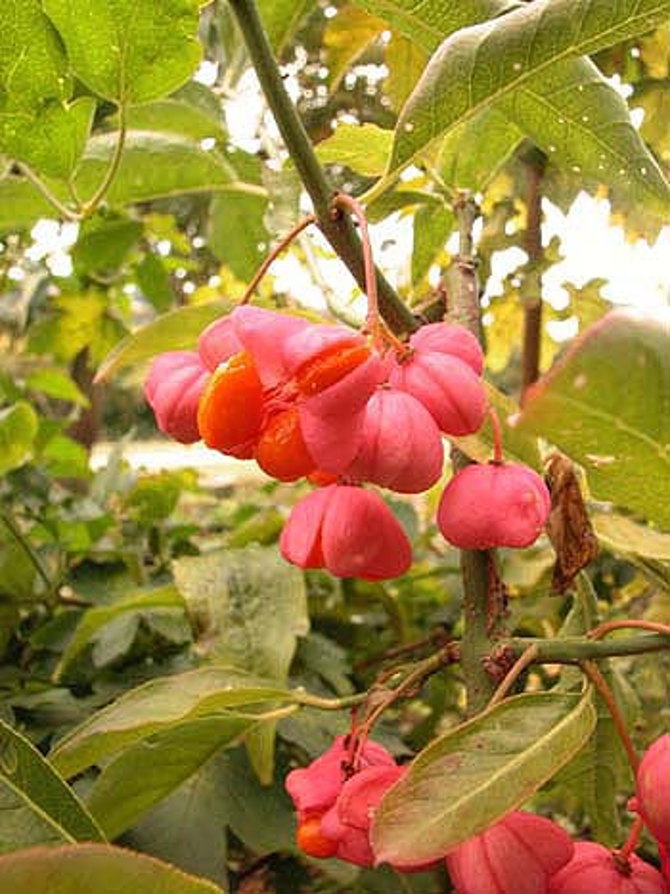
| Euclidean the green leaf at x=159, y=713–the hanging fruit cluster at x=349, y=433 | 5.1 centimetres |
| the pink seed capsule at x=347, y=535 camera distance | 20.9 centimetres |
| the spot at x=588, y=102–the pink seed capsule at x=347, y=535 distance | 6.2 centimetres |
| farther object (the green leaf at x=159, y=713 | the hanging fruit cluster at x=349, y=433) | the green leaf |
